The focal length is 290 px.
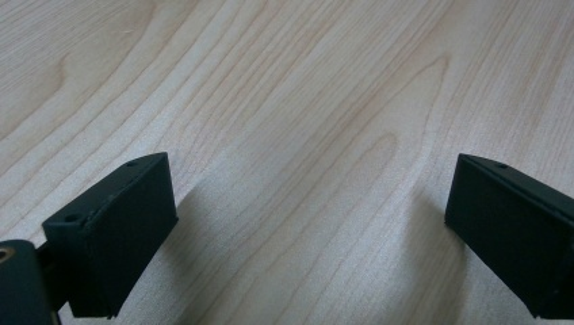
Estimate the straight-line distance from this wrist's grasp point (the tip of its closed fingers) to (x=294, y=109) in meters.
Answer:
0.03

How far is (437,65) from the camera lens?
127mm

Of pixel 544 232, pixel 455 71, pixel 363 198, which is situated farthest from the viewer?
pixel 455 71

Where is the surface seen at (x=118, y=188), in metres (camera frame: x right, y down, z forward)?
(-0.038, 0.006, 0.066)

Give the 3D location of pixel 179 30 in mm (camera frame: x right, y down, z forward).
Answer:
(-49, -61, 134)

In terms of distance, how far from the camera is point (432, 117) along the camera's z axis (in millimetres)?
116

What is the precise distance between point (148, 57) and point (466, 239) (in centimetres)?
13.8

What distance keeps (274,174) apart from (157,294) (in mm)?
53

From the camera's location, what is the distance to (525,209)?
63 mm

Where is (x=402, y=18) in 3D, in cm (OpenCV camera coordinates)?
(5.5, -6.9, 13.9)

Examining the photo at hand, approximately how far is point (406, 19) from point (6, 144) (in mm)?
175

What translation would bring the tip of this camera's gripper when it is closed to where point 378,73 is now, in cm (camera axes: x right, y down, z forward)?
(2.9, -4.5, 1.1)

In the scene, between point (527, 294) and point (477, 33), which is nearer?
point (527, 294)

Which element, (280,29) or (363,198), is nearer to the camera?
(363,198)

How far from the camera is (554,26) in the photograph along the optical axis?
13.8cm

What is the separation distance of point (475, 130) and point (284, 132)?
0.243 ft

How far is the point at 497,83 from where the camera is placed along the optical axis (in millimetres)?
123

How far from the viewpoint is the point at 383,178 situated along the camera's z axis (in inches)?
4.12

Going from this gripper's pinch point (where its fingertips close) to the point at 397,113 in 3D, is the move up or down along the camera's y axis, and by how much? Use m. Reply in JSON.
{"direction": "up", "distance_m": 0.027}

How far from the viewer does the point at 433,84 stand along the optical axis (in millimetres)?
122

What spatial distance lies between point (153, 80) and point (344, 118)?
80mm

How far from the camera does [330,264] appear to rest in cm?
9.2

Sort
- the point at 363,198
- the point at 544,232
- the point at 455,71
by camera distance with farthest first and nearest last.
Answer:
the point at 455,71, the point at 363,198, the point at 544,232

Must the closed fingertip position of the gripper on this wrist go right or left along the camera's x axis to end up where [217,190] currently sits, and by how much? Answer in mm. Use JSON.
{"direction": "left", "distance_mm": 34}

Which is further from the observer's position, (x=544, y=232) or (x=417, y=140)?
(x=417, y=140)

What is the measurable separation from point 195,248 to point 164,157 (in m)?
0.03

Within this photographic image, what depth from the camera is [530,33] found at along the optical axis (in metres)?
0.14
